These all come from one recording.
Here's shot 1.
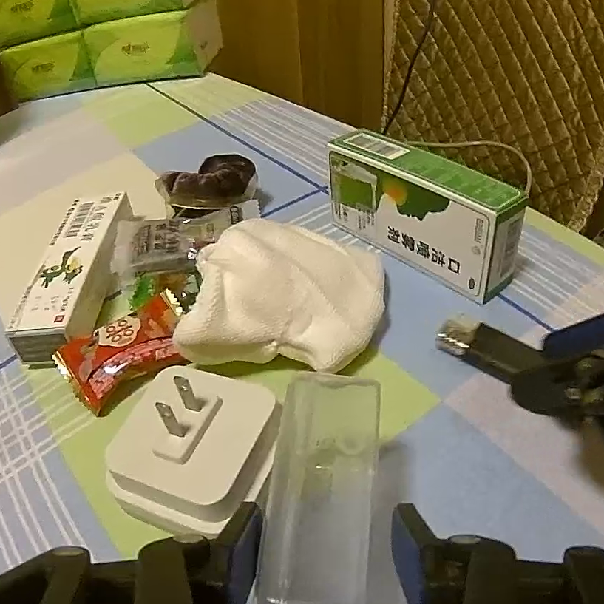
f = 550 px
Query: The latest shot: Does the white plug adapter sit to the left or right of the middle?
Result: left
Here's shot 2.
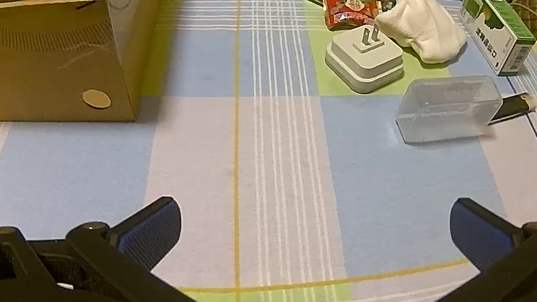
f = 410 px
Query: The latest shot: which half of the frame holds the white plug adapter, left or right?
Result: right
